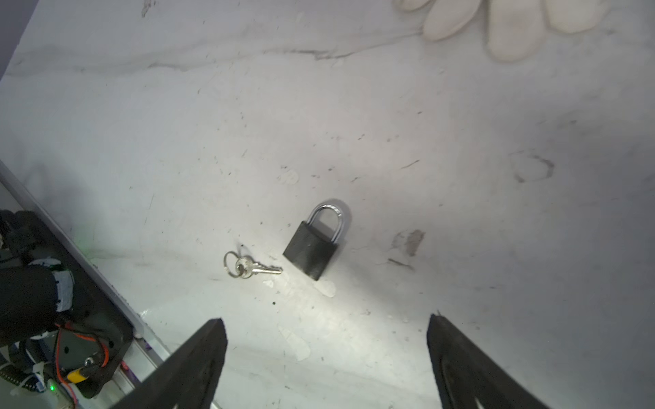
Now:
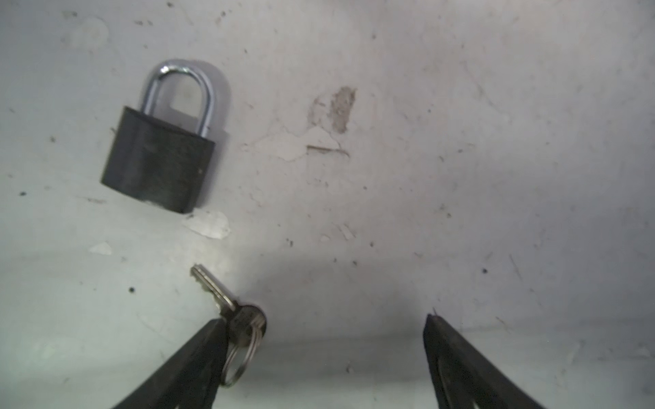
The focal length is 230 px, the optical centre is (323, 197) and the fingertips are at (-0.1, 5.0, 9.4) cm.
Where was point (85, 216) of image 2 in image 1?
[266, 264]
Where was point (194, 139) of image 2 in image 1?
[330, 245]
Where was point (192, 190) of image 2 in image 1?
[322, 269]
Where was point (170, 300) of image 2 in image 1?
[295, 322]
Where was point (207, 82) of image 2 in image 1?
[342, 216]
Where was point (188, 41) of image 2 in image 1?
[334, 188]
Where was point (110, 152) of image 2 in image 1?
[290, 241]
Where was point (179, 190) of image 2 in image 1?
[314, 266]
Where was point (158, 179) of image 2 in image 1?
[308, 260]
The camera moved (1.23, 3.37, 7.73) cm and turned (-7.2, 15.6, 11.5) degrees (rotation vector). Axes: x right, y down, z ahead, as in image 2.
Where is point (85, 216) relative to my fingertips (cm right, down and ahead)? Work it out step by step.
Same point in image 1: (266, 264)
Lens distortion: small
Corrected for the turn = (266, 264) rotated by (7.2, -15.6, -11.5) degrees = (210, 256)
Shift in x = 210 - 85 = 125 px
Pixels from centre = 210 - 323 = -113 px
Depth = (focal length * move right - pixels from centre * move ahead) / shift = (230 * 1.23 - (-113) * 7.73) / 125 = (282.9 - (-873.49)) / 125 = 1156.39 / 125 = 9.3 cm
Right of the camera = (x - centre x) * depth / focal length = (85 - 323) * 9.3 / 230 = -9.6 cm
Down from the camera = (y - centre y) * depth / focal length = (216 - 197) * 9.3 / 230 = 0.8 cm
From the fingertips = (right, down, depth) - fingertips = (-9.6, 0.8, 9.3) - (-0.1, 5.0, 9.4) = (-9.5, -4.2, -0.1) cm
Between the fingers? no
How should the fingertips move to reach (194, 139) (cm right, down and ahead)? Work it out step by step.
Same point in image 1: (330, 245)
Lens distortion: small, but non-square pixels can throw off triangulation
Depth by eye ~ 8.4 cm
Right of the camera = (x - centre x) * depth / focal length = (194 - 323) * 8.4 / 230 = -4.7 cm
Down from the camera = (y - centre y) * depth / focal length = (139 - 197) * 8.4 / 230 = -2.1 cm
From the fingertips = (right, down, depth) - fingertips = (-4.7, -2.1, 8.4) - (-0.1, 5.0, 9.4) = (-4.6, -7.1, -1.0) cm
Between the fingers? no
